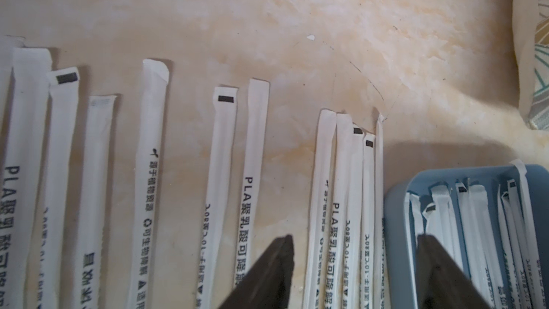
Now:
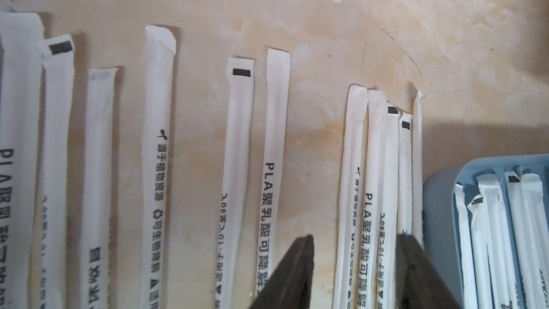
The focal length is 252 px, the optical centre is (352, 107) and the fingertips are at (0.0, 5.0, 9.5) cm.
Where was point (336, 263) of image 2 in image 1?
[306, 265]
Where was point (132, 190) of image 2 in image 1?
[124, 202]
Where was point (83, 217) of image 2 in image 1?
[79, 227]
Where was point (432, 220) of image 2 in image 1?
[391, 226]
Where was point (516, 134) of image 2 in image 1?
[465, 150]
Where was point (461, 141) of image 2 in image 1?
[417, 157]
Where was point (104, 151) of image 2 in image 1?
[101, 167]
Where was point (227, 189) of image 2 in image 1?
[210, 200]
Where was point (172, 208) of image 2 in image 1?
[160, 217]
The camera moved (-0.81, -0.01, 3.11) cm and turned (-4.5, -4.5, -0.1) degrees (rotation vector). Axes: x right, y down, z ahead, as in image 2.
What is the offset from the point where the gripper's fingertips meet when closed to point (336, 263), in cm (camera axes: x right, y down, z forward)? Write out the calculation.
Same point in image 1: (306, 265)
Lens distortion: small
Corrected for the turn = (306, 265) rotated by (4.5, 4.5, 0.1) degrees = (328, 237)
Parallax in y = 237 - 263 = -26 px
Pixels from centre = 237 - 107 = 130 px
Depth = (focal length * move down - pixels from centre * move ahead) / parallax = (252 * (-0.01) - 130 * 3.11) / (-26) = (-2.52 - 404.3) / (-26) = -406.82 / (-26) = 15.6 cm
Right of the camera ~ -1.0 cm
Down from the camera ~ 9.0 cm
From the fingertips = (right, down, depth) - fingertips = (-1.0, 9.0, 15.6) - (0.0, 5.0, 9.5) = (-1.0, 4.0, 6.1) cm
Between the fingers? no
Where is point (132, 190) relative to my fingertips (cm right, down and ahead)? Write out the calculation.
Same point in image 1: (124, 202)
Lens distortion: small
Corrected for the turn = (124, 202) rotated by (4.5, 4.5, 0.1) degrees = (162, 175)
Parallax in x = 162 - 132 = 30 px
Pixels from centre = 162 - 352 = -190 px
Depth = (focal length * move right - pixels from centre * move ahead) / parallax = (252 * (-0.81) - (-190) * 3.11) / 30 = (-204.12 - (-590.9)) / 30 = 386.78 / 30 = 12.9 cm
Right of the camera ~ -11.4 cm
Down from the camera ~ 4.0 cm
From the fingertips = (right, down, depth) - fingertips = (-11.4, 4.0, 12.9) - (0.0, 5.0, 9.5) = (-11.4, -1.0, 3.4) cm
Between the fingers? no
